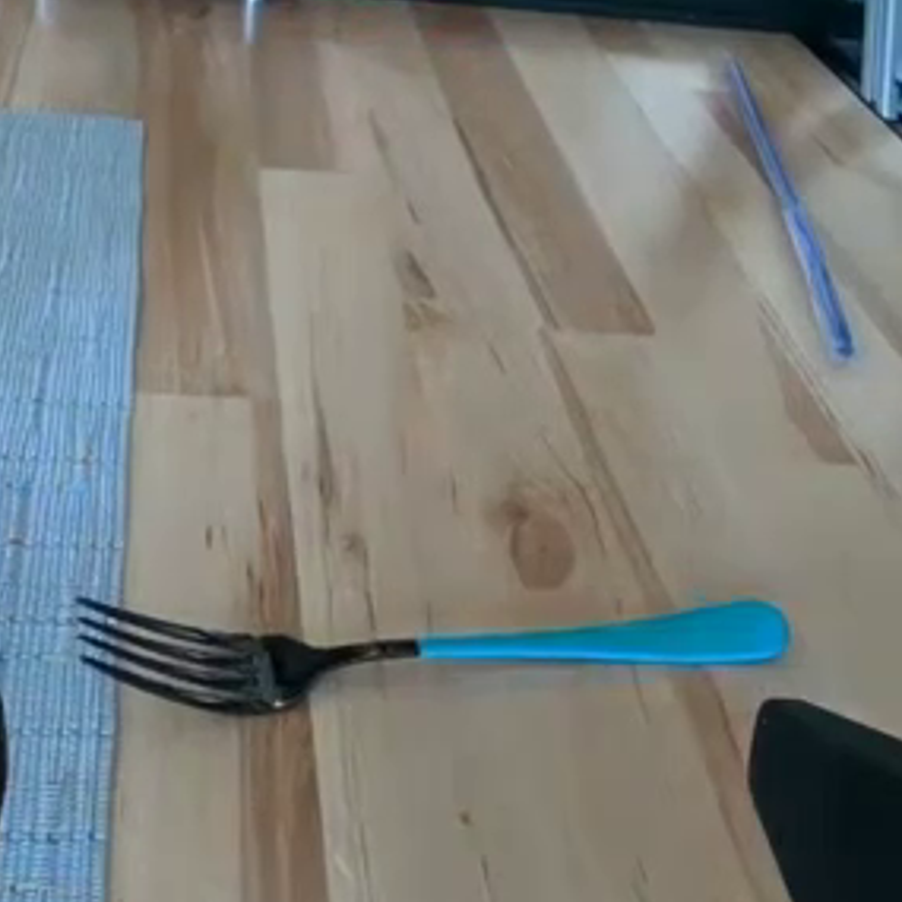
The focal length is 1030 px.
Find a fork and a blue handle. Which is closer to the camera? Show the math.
Fork: at (226, 672), depth ≈ 23.3 cm
Blue handle: at (732, 631), depth ≈ 25.9 cm
Comparison: 23.3 < 25.9
Closer to the camera: fork
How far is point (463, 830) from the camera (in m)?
0.21
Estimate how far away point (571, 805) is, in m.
0.22
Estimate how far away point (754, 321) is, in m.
0.37
